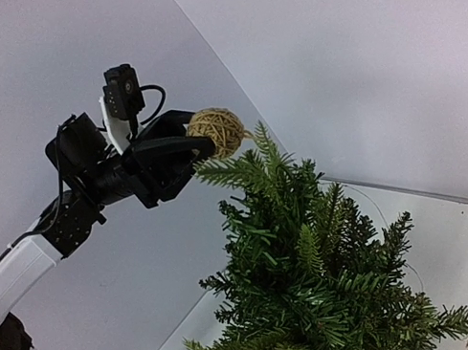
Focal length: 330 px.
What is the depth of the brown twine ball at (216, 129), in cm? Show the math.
True size ≈ 5.2 cm
Opposite edges: (196, 112), (237, 147)
Size in pixels = √((237 − 196)² + (147 − 112)²) = 54 px
Distance = focal length × true size / size in pixels = 330 × 5.2 / 54 = 31.8 cm
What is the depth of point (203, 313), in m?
0.76
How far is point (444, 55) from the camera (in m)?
0.38
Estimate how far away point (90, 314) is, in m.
0.65
